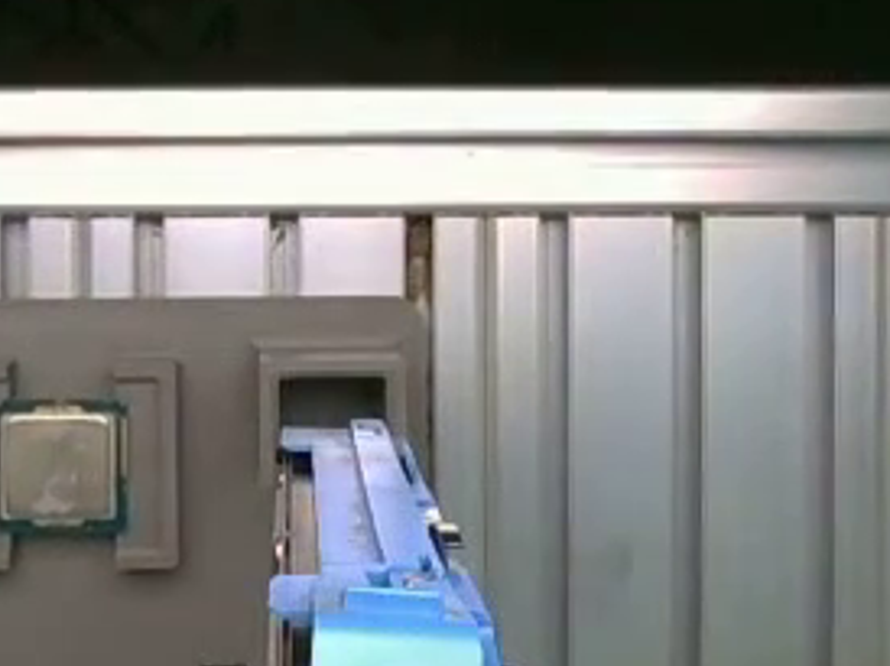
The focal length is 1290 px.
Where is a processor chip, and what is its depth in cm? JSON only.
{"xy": [60, 446], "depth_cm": 35.9}
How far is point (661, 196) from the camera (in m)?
0.38
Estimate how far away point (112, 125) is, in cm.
37.9
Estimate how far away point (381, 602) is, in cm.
14.9
